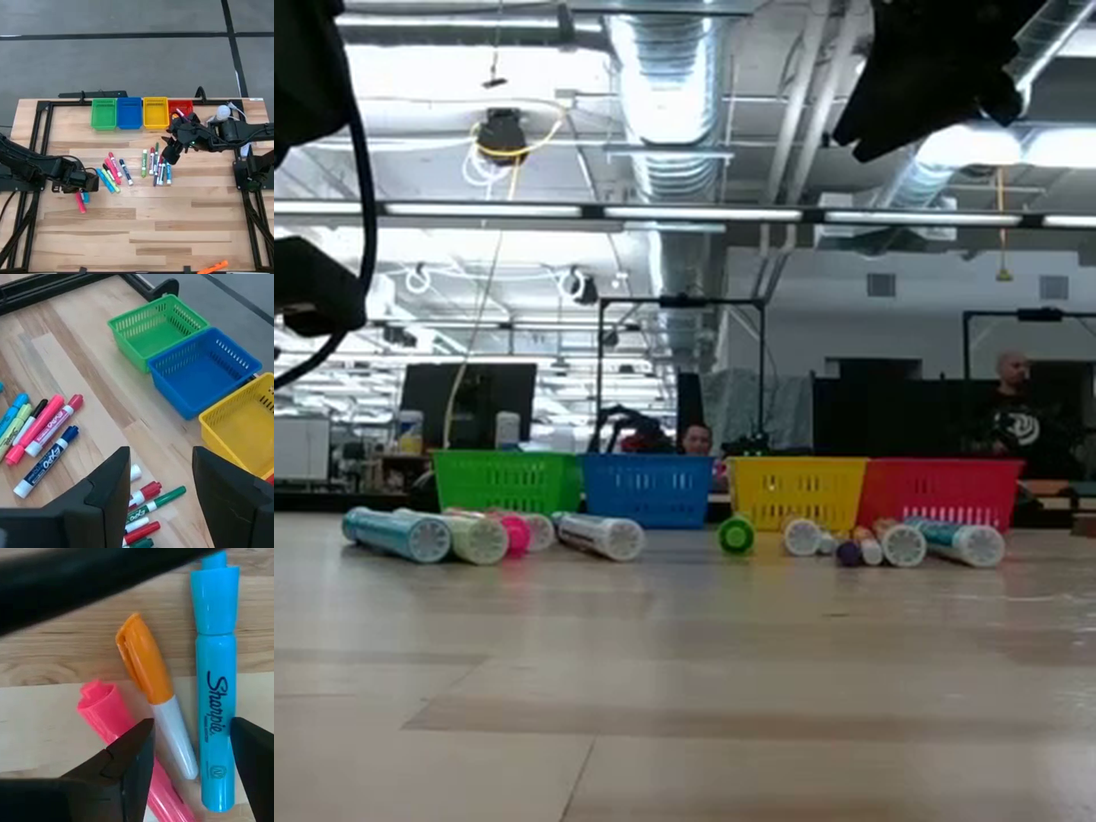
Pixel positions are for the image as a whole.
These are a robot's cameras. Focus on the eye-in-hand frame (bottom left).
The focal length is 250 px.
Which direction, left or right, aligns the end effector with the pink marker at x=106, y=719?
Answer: left
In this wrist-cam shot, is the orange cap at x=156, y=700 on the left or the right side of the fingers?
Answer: left
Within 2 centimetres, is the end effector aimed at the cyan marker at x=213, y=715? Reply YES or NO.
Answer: YES
